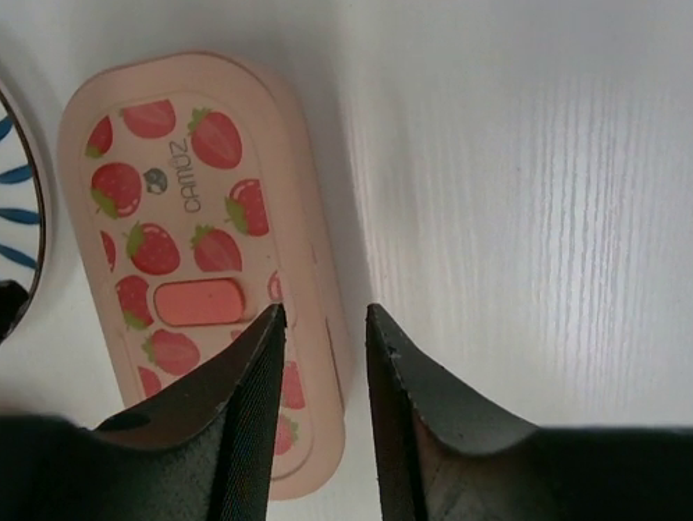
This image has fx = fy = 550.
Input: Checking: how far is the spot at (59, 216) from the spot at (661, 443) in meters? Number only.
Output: 0.293
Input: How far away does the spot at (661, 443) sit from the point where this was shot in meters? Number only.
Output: 0.034
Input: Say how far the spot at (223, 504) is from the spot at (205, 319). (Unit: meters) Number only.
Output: 0.161
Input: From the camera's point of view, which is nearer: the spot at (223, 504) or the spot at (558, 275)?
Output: spot at (223, 504)
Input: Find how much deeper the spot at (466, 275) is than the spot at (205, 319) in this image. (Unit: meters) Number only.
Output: 0.035
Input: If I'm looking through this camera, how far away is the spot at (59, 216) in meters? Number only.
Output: 0.273
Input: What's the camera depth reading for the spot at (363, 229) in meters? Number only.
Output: 0.255
